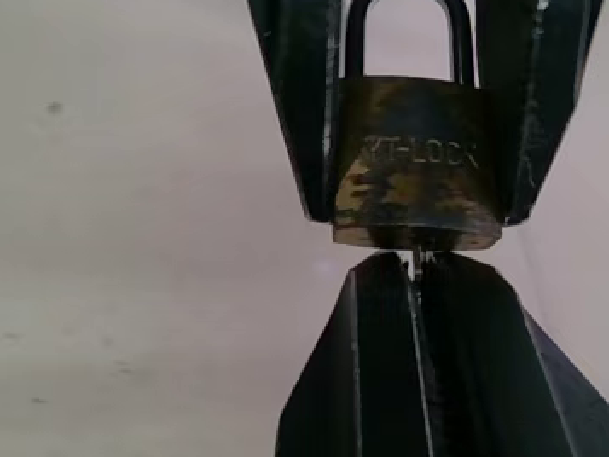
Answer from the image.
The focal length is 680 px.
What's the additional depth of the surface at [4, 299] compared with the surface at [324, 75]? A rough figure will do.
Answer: Around 9 centimeters, I think.
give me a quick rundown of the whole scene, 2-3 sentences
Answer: A worn, brass-coloured padlock with a dark shackle sits between two black jaws at the top of the frame. Below it, another pair of dark jaws comes up, with a thin silvery piece between their tips reaching the bottom of the lock. The background is a plain pale surface with a few faint marks.
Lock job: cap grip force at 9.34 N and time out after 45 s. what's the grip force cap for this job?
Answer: The grip force cap is 9.34 N.
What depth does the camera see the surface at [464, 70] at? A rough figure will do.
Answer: Somewhere near 10 centimeters.
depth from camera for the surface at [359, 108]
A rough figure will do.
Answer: Depth: 9 centimeters.
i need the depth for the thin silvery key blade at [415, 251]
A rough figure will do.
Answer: It's about 9 centimeters away.
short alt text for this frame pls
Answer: Worn padlock between dark gripper jaws
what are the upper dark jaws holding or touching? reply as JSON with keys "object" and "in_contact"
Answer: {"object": "worn brass padlock", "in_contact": true}
